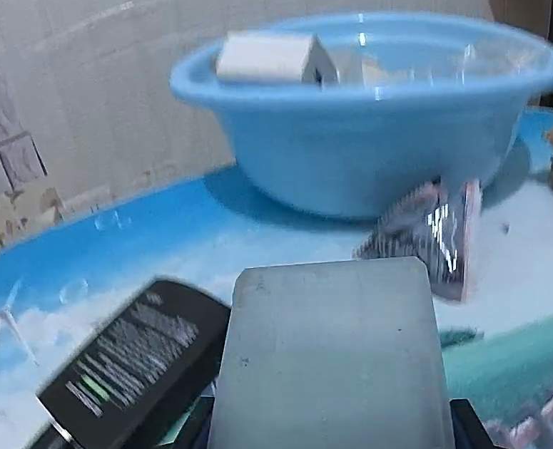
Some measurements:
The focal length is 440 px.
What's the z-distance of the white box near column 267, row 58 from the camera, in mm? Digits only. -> 186
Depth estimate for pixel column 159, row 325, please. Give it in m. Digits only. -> 0.183
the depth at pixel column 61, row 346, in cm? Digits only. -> 21.9
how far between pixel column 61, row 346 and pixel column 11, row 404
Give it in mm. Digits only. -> 45
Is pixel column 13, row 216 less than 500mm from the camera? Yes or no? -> No.
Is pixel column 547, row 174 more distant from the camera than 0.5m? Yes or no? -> No.
